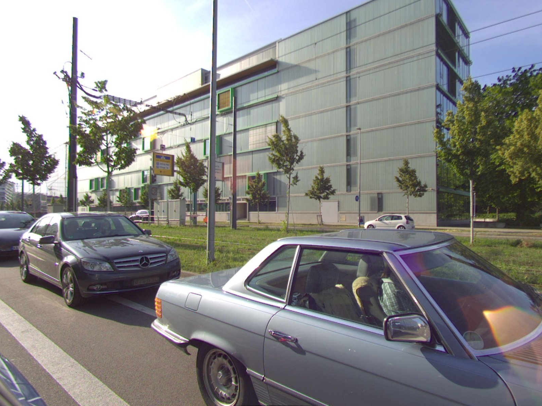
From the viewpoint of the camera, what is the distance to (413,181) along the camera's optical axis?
1220 inches

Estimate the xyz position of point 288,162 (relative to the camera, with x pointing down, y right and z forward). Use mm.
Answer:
(-2305, 1036, 19973)

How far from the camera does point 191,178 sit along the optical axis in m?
26.6

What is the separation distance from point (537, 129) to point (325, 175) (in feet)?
80.1

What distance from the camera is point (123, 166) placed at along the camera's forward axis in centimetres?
1259

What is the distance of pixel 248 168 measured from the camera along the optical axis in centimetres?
5350

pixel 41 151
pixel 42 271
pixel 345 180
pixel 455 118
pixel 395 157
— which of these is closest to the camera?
pixel 42 271

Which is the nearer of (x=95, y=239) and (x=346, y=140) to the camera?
(x=95, y=239)

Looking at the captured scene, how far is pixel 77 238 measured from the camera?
6.81 metres

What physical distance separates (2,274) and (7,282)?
1.16 meters

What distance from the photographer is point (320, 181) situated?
37.4 meters

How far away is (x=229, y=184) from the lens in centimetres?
5641

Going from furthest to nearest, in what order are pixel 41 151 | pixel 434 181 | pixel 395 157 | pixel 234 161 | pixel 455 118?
pixel 395 157 → pixel 434 181 → pixel 234 161 → pixel 41 151 → pixel 455 118

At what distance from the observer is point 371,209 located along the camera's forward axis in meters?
39.5

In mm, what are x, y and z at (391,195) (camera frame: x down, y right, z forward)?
(-874, 13644, 37973)

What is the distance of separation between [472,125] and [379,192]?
2622 cm

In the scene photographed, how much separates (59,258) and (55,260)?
95mm

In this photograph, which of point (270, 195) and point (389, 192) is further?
point (270, 195)

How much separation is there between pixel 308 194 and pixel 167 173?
51.5 feet

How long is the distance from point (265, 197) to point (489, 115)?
105 ft

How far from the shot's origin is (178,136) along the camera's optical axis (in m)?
67.3

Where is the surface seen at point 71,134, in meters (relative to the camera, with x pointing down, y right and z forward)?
(-3.13, -9.40, 16.04)

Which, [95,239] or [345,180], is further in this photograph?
[345,180]
